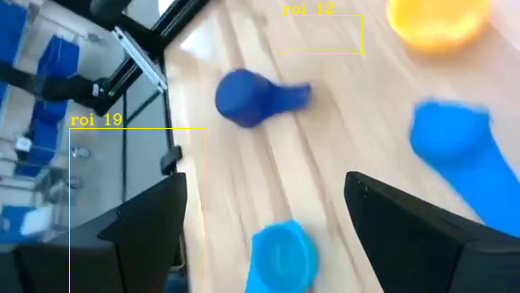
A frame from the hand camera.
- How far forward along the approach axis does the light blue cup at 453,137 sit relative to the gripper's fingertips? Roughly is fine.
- Approximately 11 cm
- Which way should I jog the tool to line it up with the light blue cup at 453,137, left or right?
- Right
